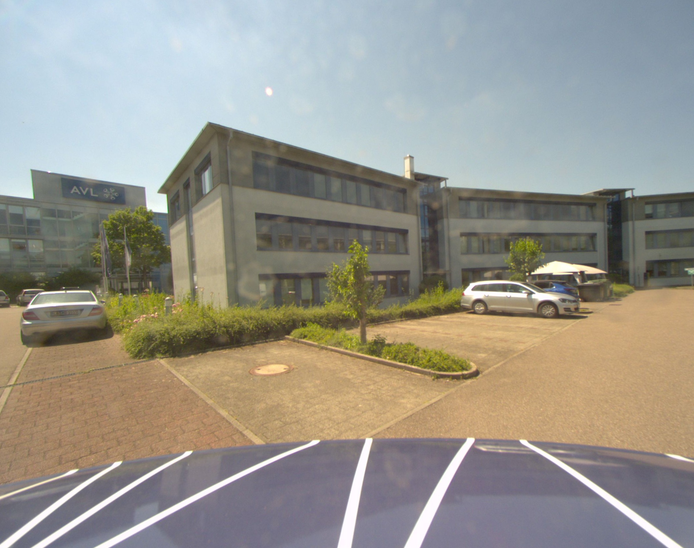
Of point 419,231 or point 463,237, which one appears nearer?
point 419,231

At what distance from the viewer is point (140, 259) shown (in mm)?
35308

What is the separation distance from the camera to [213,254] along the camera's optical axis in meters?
16.4

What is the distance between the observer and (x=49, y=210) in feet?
127

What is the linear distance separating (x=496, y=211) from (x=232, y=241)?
79.7ft

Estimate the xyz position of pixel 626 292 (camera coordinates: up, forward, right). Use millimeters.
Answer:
(-1324, 20451, 20486)

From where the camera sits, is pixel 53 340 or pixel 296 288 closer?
pixel 53 340

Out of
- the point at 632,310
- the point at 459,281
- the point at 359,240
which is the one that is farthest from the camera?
the point at 459,281

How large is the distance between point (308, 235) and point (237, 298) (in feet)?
18.2

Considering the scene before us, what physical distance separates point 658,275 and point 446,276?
2575 cm

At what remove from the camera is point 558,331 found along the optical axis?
8.94m

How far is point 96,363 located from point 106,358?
447mm

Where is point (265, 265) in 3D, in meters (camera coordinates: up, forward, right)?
(0.44, 16.29, -4.23)

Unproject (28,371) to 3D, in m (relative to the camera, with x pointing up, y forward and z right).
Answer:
(-1.99, 6.52, -6.41)

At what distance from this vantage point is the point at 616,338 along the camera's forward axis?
7.31 metres

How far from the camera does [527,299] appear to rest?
11.2 meters

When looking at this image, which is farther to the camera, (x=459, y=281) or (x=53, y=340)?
(x=459, y=281)

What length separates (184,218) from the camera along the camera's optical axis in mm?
20715

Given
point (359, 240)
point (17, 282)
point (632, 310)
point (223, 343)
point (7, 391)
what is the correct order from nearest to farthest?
point (7, 391), point (223, 343), point (632, 310), point (359, 240), point (17, 282)

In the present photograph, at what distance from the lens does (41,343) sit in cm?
970

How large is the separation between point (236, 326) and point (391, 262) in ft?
52.4

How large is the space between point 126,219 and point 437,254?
3261 cm

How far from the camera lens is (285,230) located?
17408 mm
